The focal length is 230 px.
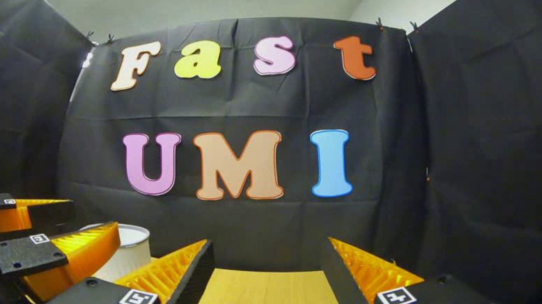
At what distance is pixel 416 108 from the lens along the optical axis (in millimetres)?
603

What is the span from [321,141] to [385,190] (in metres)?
0.25

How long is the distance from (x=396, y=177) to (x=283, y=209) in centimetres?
34.5

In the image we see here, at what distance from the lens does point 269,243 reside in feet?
1.97

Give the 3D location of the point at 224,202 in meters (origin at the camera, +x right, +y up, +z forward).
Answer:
(-0.128, -0.157, 0.617)

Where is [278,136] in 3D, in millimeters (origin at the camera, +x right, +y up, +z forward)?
(21, 49, 630)

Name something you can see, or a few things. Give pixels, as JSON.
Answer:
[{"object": "worktop", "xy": [268, 302]}]

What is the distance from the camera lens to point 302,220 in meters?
0.60

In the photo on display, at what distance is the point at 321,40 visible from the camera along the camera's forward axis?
2.123 ft

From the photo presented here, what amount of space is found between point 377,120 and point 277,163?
32.4 cm

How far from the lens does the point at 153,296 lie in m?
0.06

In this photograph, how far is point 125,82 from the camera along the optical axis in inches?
26.10

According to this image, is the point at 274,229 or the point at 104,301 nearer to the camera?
the point at 104,301

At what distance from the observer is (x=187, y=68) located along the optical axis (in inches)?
26.49

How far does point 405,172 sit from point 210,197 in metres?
0.57

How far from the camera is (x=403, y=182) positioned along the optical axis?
1.939 feet

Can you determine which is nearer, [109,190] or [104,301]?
[104,301]
